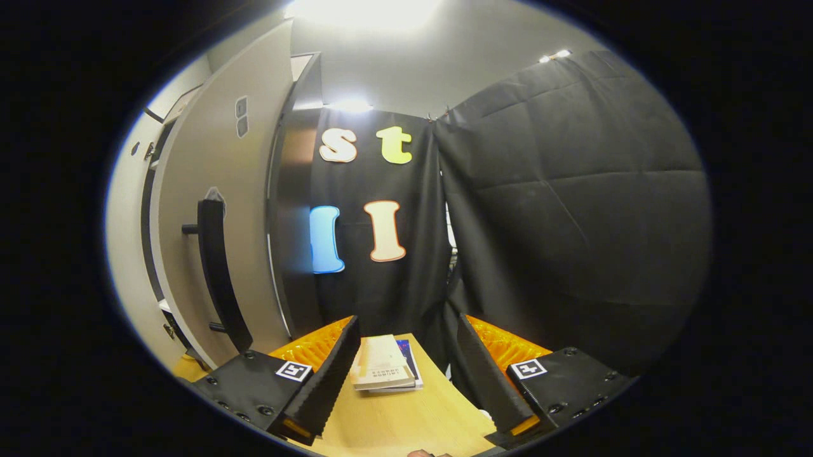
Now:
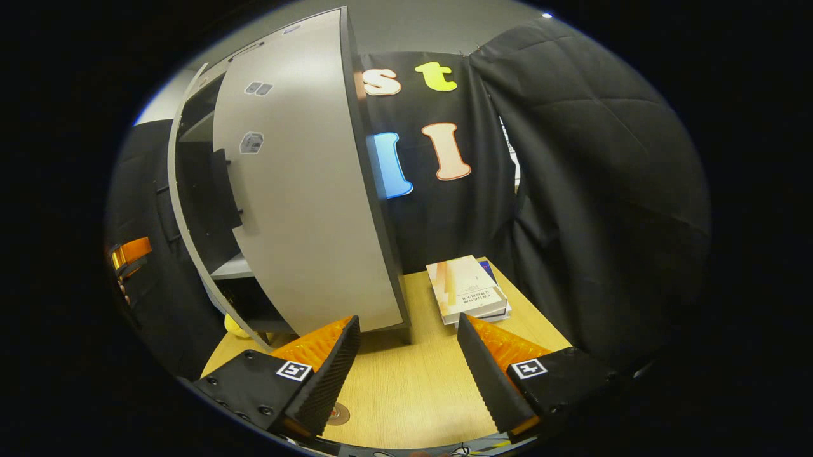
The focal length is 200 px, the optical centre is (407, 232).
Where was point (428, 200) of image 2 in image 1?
[359, 279]
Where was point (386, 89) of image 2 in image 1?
[341, 154]
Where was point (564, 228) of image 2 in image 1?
[492, 314]
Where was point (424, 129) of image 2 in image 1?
[367, 206]
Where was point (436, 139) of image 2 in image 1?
[376, 218]
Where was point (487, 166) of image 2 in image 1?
[423, 249]
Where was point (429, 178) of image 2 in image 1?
[363, 257]
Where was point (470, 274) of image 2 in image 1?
[386, 352]
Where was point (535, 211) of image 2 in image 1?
[465, 295]
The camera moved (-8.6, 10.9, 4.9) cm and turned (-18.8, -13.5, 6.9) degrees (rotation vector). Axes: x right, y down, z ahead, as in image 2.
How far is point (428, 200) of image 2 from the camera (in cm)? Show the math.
Same point in image 1: (359, 279)
Lens distortion: too large to triangulate
Estimated depth ≈ 82.8 cm
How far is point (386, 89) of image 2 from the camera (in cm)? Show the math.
Same point in image 1: (341, 154)
Lens distortion: too large to triangulate
Estimated depth ≈ 69.1 cm
